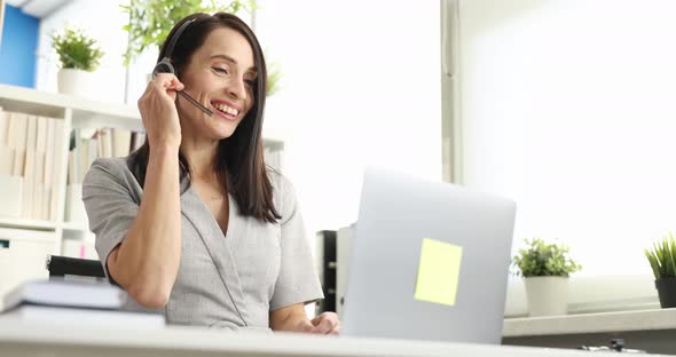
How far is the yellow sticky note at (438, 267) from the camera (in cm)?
125.6
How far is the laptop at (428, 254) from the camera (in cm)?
125.0
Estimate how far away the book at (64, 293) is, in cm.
78.1
